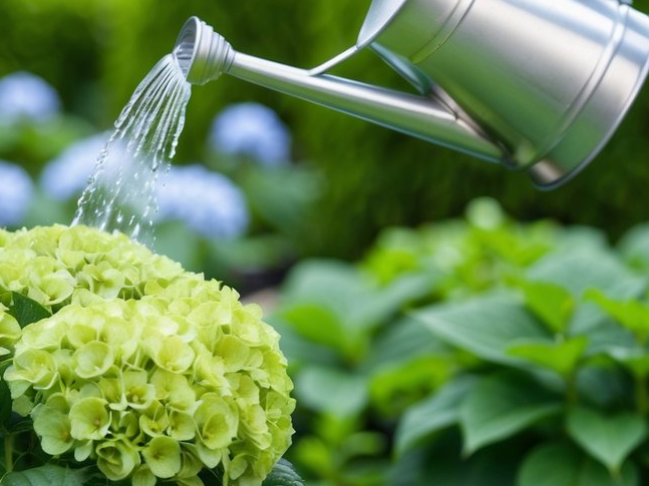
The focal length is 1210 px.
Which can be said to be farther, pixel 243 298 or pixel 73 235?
pixel 243 298

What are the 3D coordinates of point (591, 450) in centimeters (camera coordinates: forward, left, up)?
(217, -47, -37)

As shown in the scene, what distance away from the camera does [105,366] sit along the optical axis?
1.33 meters

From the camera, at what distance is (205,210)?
3.65 m

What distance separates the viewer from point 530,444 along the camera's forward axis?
2510 millimetres

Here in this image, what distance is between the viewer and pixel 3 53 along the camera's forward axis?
519 cm

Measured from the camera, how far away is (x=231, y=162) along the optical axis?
14.3 ft

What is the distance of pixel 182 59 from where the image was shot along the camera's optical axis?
5.00ft

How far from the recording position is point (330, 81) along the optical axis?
157 cm

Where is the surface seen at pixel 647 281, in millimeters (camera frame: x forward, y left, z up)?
(2555, -676, -79)

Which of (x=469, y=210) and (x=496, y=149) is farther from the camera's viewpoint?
(x=469, y=210)

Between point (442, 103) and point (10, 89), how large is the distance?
121 inches

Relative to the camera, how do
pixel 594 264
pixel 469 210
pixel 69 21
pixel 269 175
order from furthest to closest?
pixel 69 21, pixel 269 175, pixel 469 210, pixel 594 264

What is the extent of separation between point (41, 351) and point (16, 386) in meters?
0.05

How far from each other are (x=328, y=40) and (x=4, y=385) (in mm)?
2798

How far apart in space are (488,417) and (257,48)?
2.72 meters

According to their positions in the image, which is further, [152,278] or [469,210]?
[469,210]

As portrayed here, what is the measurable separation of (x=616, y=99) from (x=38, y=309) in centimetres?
81

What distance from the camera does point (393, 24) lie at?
1557 mm

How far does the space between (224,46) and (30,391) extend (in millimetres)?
477

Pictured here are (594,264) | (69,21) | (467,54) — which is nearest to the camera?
(467,54)

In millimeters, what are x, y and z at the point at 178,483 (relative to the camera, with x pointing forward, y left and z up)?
(1400, 168, -275)

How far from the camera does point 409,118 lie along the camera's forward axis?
164cm
